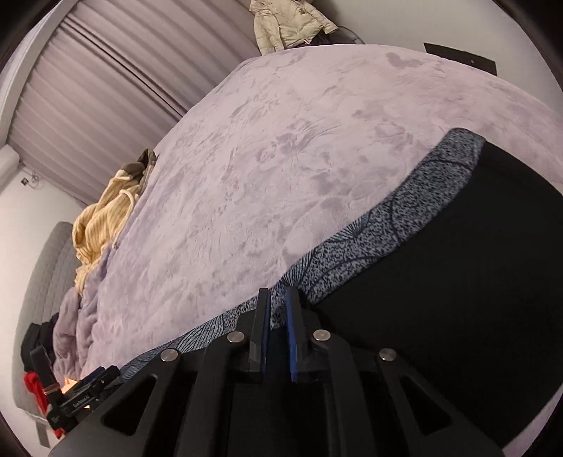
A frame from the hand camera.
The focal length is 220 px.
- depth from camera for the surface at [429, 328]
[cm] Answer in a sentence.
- The estimated depth of the surface at [429, 328] from the camera is 6.9 centimeters.
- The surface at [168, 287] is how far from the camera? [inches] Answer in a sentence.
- From the viewpoint of this photo, the surface at [168, 287] is 9.4 inches away.
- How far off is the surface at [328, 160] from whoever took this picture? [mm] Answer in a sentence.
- The distance between the lens and the surface at [328, 160] is 162 millimeters.
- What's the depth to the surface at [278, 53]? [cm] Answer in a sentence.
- Looking through the camera, the surface at [278, 53] is about 57.9 centimeters away.
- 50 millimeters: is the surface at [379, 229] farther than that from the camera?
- yes
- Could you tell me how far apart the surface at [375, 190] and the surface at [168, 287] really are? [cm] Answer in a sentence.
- The 3D distance between the surface at [375, 190] and the surface at [168, 287] comes to 24.3 centimeters.
